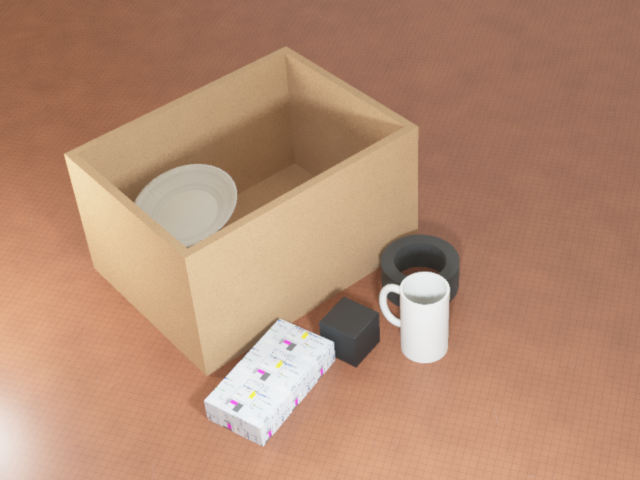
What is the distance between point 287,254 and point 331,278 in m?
0.117

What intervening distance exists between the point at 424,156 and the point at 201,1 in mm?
705

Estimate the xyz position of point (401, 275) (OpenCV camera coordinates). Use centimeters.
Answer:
(11.6, 5.1, 159.1)

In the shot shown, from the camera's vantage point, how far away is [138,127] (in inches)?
63.59

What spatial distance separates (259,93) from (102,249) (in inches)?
13.69

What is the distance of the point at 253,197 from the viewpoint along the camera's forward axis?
181.5cm

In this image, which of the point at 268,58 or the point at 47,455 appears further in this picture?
the point at 268,58

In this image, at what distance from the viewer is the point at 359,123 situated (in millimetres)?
1660

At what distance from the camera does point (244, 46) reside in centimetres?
217.1

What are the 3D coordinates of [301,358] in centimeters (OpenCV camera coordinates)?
(-2.5, 15.9, 149.5)

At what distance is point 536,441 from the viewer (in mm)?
1417

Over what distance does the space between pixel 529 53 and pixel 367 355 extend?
819mm

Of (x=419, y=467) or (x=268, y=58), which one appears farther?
(x=268, y=58)

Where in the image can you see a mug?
[418, 319]

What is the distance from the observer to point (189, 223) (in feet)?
5.295

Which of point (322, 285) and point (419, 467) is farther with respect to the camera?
point (322, 285)

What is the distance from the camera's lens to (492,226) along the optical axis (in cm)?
173.2

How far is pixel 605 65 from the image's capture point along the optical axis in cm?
204.8
